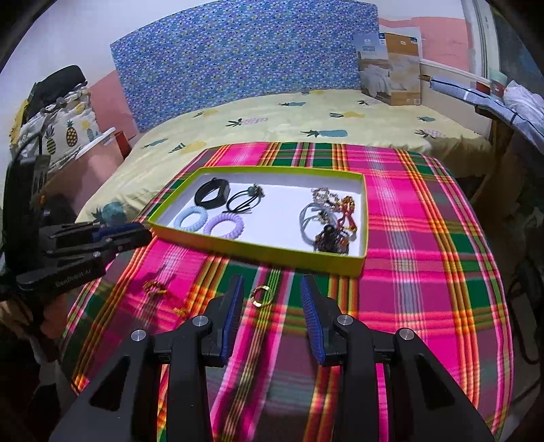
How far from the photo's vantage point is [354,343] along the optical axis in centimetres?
6.5

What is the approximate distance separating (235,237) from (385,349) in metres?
0.214

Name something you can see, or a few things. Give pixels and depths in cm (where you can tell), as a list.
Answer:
- bed (305, 115): 87.7 cm
- green-rimmed tray (258, 253): 21.5 cm
- gold ring (261, 294)
- plaid cloth (425, 238): 21.2 cm

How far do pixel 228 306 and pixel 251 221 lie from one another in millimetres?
196

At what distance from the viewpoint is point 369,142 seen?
0.587m

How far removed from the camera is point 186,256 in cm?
24.8

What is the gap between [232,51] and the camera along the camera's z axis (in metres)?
0.996

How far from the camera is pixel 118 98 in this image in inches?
38.79

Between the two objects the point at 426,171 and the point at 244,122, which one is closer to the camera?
the point at 426,171

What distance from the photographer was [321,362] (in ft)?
0.220

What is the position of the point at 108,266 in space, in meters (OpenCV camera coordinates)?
(-0.253, 0.059, 0.251)

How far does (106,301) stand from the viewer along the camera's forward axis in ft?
0.677

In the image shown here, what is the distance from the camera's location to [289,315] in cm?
18.1

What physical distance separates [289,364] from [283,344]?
20 millimetres

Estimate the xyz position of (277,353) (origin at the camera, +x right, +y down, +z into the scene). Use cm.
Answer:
(0.6, 10.7, 15.7)

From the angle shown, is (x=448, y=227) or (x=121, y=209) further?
(x=121, y=209)

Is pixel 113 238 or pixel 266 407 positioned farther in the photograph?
pixel 113 238

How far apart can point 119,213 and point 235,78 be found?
3.800 feet
